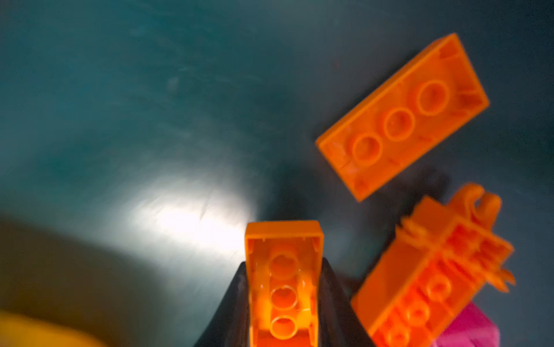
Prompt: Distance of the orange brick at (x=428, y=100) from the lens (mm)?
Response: 87 mm

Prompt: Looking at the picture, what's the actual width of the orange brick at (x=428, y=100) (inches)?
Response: 1.4 in

